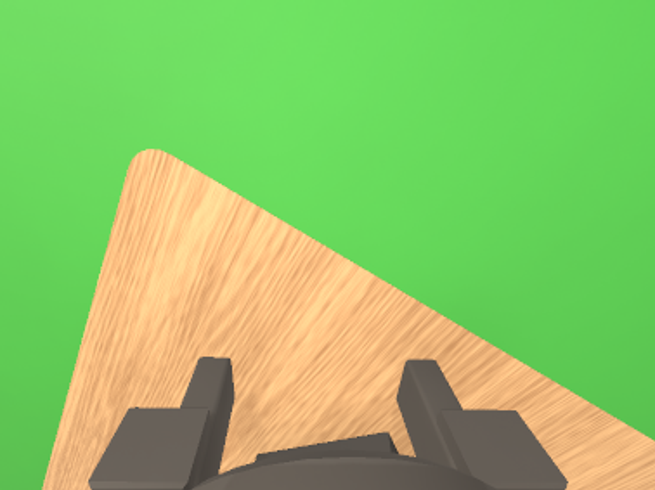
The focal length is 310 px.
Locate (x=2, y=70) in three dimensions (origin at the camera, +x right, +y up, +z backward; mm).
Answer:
(-106, 56, -97)

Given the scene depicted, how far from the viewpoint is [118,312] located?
12.8cm

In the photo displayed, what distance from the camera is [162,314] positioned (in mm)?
126

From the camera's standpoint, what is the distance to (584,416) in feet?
0.42

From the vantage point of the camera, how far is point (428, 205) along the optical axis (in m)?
0.10

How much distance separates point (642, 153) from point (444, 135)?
53mm

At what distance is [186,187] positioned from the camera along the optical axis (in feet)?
0.35

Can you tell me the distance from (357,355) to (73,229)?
0.410 feet

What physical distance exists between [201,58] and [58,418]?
8.06 inches

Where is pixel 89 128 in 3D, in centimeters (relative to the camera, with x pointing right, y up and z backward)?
(-8.1, 3.9, -10.2)

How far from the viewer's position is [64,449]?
6.57 inches

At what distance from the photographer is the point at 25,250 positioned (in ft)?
0.39

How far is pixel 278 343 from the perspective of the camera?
127mm

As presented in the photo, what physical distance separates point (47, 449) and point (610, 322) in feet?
0.97

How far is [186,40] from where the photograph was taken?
0.09 m

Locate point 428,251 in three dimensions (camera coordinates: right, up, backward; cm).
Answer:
(3.4, -0.3, -11.0)

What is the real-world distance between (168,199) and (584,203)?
0.13 meters
